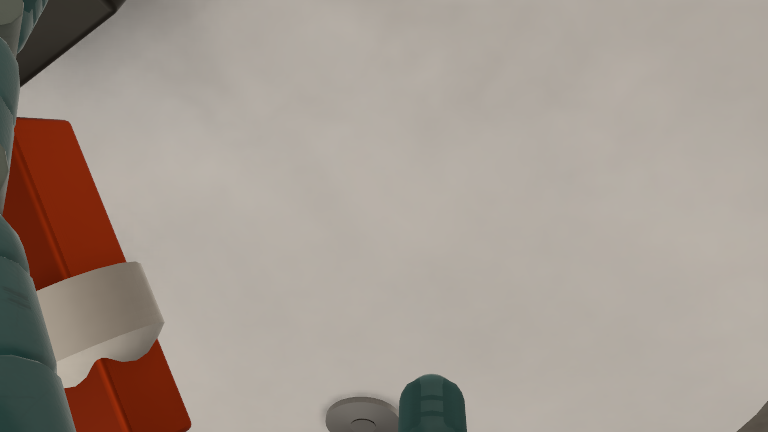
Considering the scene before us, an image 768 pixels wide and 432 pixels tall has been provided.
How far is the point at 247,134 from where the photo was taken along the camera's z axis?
0.289 meters

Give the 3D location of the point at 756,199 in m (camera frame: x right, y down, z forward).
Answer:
(0.168, -0.007, 0.301)

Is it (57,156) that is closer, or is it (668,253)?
(57,156)

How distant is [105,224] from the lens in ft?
0.614

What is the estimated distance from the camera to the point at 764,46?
0.254m

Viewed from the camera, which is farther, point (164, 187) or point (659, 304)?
point (659, 304)

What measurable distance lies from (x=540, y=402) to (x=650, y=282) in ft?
0.372

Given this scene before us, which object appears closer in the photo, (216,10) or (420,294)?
(216,10)

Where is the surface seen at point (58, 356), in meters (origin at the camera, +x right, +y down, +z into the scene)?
(-0.080, 0.034, 0.164)

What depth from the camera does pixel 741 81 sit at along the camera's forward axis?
0.865 feet

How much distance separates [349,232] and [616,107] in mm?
133

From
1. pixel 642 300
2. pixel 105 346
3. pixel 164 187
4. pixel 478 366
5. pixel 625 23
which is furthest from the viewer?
pixel 478 366

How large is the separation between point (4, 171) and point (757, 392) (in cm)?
42.7

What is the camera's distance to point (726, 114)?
27.4cm

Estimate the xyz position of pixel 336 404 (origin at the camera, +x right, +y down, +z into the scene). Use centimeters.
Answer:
(-2.9, 11.7, 41.4)

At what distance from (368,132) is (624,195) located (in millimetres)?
119

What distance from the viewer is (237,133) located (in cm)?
28.9

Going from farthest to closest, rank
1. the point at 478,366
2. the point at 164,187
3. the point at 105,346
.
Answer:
the point at 478,366, the point at 164,187, the point at 105,346

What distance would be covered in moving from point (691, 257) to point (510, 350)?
0.109m

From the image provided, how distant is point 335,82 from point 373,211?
0.069 meters

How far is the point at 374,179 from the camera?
30.2 cm

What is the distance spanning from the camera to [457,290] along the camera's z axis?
347 mm

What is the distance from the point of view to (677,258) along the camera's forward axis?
326 millimetres
